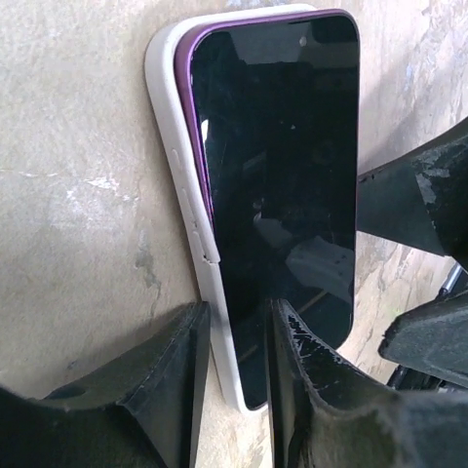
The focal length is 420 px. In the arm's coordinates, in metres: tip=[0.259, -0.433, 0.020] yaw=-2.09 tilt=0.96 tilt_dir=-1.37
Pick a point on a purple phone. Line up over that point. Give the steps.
Purple phone: pixel (266, 70)
Going straight down, the gripper lands at: (237, 308)
Gap right in the picture: about 0.002 m
Gap up in the picture: about 0.079 m
Picture right, in the arm's axes = (cos(yaw), sin(yaw)) = (cos(-2.09), sin(-2.09)) = (-0.496, -0.868)
Picture up, in the arm's axes = (-sin(yaw), cos(yaw)) = (0.868, -0.496)
Move = gap right * picture right + gap up * picture up = 0.002 * (-0.496, -0.868) + 0.079 * (0.868, -0.496) = (0.068, -0.041) m
Target = tip + move = (0.259, -0.433) + (0.068, -0.041) = (0.327, -0.474) m
Length of the move = sqrt(0.068^2 + (-0.041)^2) = 0.079 m
Lined up before the move (within 0.02 m)? 0.079 >= 0.02, so no
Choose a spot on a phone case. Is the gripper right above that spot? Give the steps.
Phone case: pixel (160, 54)
Going straight down, the gripper lands at: (237, 308)
Gap right in the picture: about -0.026 m
Gap up in the picture: about 0.080 m
Picture right, in the arm's axes = (cos(yaw), sin(yaw)) = (cos(-2.09), sin(-2.09)) = (-0.496, -0.868)
Picture up, in the arm's axes = (-sin(yaw), cos(yaw)) = (0.868, -0.496)
Move = gap right * picture right + gap up * picture up = -0.026 * (-0.496, -0.868) + 0.080 * (0.868, -0.496) = (0.082, -0.017) m
Target = tip + move = (0.259, -0.433) + (0.082, -0.017) = (0.341, -0.450) m
Length of the move = sqrt(0.082^2 + (-0.017)^2) = 0.084 m
Lined up (within 0.02 m)? 0.084 >= 0.02, so no
